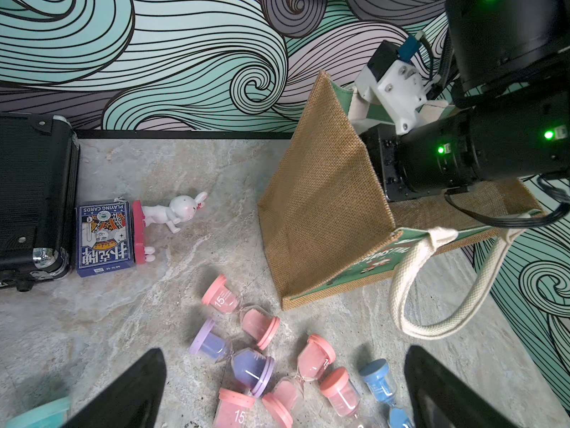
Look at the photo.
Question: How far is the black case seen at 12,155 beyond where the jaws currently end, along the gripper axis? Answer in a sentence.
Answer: The gripper's remaining advance to be level with the black case seen at 12,155 is 222 millimeters.

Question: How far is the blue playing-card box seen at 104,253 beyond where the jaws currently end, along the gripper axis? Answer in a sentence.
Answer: The gripper's remaining advance to be level with the blue playing-card box seen at 104,253 is 192 millimeters.

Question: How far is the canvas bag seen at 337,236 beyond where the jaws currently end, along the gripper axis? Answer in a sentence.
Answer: The gripper's remaining advance to be level with the canvas bag seen at 337,236 is 147 millimeters.

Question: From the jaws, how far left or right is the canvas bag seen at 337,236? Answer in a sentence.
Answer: For the fingers to line up with the canvas bag seen at 337,236, the hand should shift 55 millimeters to the right.

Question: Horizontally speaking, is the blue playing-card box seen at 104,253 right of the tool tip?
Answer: no

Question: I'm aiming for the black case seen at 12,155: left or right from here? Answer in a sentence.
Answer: With respect to the fingers, the black case seen at 12,155 is located on the left.

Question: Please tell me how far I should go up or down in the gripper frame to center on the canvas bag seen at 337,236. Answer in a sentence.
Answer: The up/down offset of the canvas bag seen at 337,236 from the tool axis, in the gripper frame, is 38 millimeters down.

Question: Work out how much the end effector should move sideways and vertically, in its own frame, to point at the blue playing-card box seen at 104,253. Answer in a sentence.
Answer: Aligning the claw with the blue playing-card box seen at 104,253 in the gripper's own frame takes 228 millimeters to the left and 87 millimeters down.

